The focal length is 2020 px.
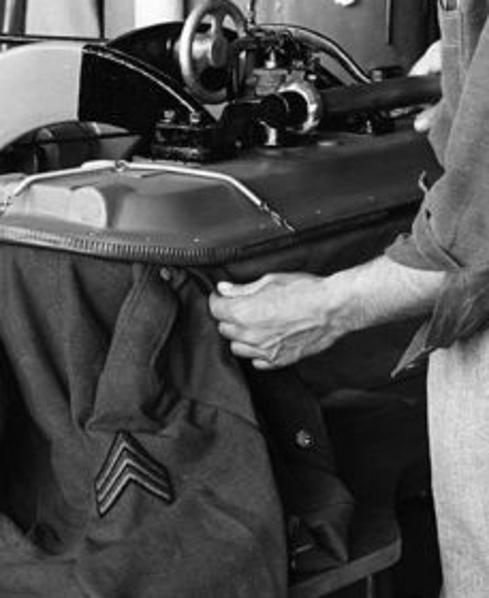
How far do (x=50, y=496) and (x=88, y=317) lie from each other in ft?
0.63

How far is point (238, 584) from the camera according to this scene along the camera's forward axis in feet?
6.70

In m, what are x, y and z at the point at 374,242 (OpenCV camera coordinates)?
(0.16, -0.07, 2.53)

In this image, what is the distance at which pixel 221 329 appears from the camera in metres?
2.16

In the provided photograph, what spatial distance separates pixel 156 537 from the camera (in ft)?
6.73

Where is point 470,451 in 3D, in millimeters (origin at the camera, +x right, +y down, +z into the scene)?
(237, 160, 2130)

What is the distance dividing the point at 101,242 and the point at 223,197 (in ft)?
0.67

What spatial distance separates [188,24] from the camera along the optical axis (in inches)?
98.2

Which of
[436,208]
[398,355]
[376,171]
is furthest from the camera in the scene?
[398,355]

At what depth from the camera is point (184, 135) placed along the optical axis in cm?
244

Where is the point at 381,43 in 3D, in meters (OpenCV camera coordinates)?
(0.26, -0.48, 3.81)

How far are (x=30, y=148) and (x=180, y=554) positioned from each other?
1251 mm

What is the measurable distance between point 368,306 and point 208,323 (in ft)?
0.69

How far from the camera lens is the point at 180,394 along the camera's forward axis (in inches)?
85.5

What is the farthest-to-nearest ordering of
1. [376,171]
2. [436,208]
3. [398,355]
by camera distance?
[398,355]
[376,171]
[436,208]

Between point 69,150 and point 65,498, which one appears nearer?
point 65,498

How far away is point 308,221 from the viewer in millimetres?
2406

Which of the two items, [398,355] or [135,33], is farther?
[398,355]

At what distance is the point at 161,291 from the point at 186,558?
0.30 m

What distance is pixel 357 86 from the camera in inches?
106

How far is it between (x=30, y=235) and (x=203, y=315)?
0.67 ft

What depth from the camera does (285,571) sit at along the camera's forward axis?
209cm
